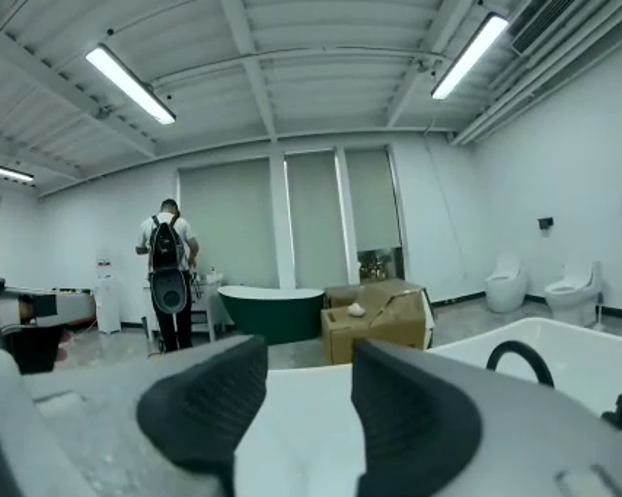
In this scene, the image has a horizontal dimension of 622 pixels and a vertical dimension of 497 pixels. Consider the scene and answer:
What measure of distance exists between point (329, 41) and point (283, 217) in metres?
2.393

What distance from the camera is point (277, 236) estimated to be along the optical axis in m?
3.345

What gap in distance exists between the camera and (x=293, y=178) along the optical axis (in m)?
3.390

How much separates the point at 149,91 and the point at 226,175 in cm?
193.1

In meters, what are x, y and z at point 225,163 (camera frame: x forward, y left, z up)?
(3.393, 1.453, 1.411)

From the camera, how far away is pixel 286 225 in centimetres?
334.7

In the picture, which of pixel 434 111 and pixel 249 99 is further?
pixel 434 111

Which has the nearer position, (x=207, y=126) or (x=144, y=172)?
(x=207, y=126)

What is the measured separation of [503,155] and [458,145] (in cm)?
84.8

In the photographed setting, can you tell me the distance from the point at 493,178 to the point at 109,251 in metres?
6.674

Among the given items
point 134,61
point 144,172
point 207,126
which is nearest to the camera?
point 134,61

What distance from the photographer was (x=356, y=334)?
63.75 inches

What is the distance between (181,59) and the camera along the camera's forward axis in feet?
4.930

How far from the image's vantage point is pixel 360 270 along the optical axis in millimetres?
3358

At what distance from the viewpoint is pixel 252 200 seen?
340.2cm

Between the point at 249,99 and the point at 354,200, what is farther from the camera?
the point at 354,200

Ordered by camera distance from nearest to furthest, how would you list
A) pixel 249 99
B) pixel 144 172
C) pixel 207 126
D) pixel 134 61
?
pixel 134 61 → pixel 249 99 → pixel 207 126 → pixel 144 172

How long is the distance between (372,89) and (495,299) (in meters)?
3.212

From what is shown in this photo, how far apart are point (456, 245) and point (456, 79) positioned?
7.994 ft

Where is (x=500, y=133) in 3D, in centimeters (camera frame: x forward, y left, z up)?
(249.9, -293.6, 170.3)

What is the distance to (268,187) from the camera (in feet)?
11.153

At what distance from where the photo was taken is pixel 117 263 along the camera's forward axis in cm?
311.6

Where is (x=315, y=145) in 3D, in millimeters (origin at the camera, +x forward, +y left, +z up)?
(3275, -73, 1647)
